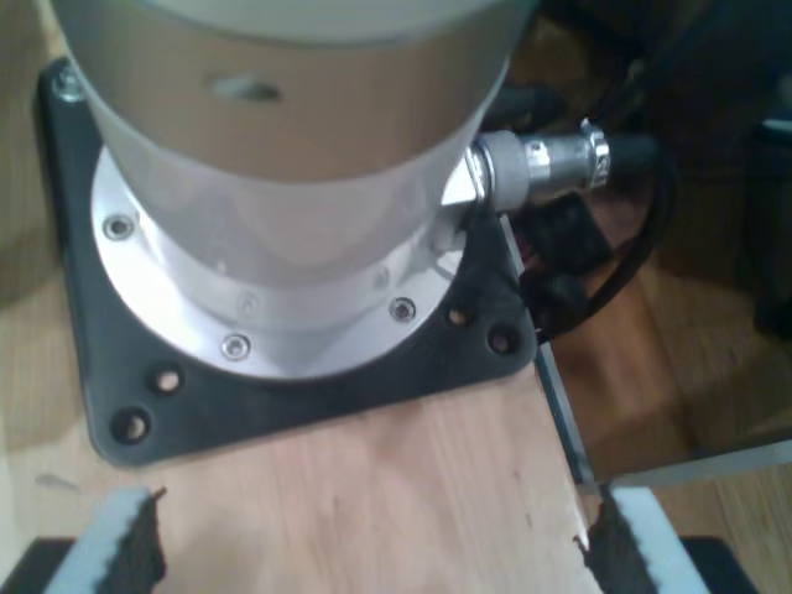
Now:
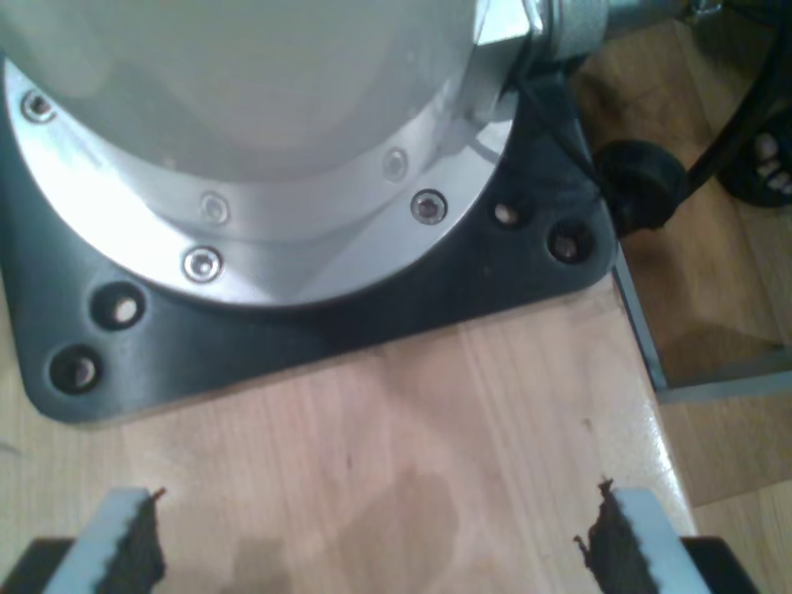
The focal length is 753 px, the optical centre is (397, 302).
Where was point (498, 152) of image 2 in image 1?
[452, 273]
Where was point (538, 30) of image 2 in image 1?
[482, 195]
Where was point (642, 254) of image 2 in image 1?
[572, 362]
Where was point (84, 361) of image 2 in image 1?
[135, 420]
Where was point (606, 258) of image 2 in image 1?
[529, 351]
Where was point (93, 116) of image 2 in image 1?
moved
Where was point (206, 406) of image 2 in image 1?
[227, 456]
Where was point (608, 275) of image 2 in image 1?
[531, 364]
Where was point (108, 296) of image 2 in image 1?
[156, 369]
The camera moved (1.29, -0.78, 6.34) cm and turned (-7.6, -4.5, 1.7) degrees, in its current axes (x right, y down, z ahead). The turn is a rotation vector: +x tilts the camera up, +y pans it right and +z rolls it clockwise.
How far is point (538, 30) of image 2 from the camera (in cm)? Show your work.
Same point in image 1: (482, 195)
Lens distortion: small
With the camera's turn undone = (482, 195) rotated by (7.6, 4.5, -1.7) degrees = (541, 85)
Parallax in y = 85 − 30 = 55 px
Pixels from centre = 85 − 302 = -217 px
Depth = (focal length × move down − pixels from centre × move ahead) ÷ parallax = (753 × (-0.78) − (-217) × 6.34) ÷ 55 = (-587.34 − (-1375.78)) ÷ 55 = 788.44 ÷ 55 = 14.3 cm
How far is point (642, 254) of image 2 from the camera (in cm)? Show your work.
Same point in image 1: (572, 362)
Lens distortion: small
With the camera's turn undone = (572, 362) rotated by (7.6, 4.5, -1.7) degrees = (636, 256)
Parallax in x = 636 − 642 = -6 px, too small to triangulate
Depth by eye ≈ 92.7 cm
